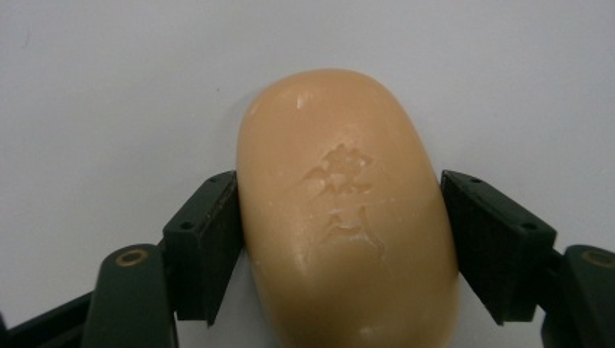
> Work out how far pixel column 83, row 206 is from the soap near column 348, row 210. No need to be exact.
~91 mm
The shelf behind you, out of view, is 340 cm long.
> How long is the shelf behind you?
The shelf behind me is 340 cm long.
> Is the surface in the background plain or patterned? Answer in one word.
Plain
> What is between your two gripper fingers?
A peach-coloured bar that looks like soap is between my gripper fingers.
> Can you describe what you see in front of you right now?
I see a smooth, rounded, peach-coloured object that looks like a bar of soap, with some shallow marks on its top. It is between my two dark gripper fingers, and the background is a plain, pale grey-white surface.
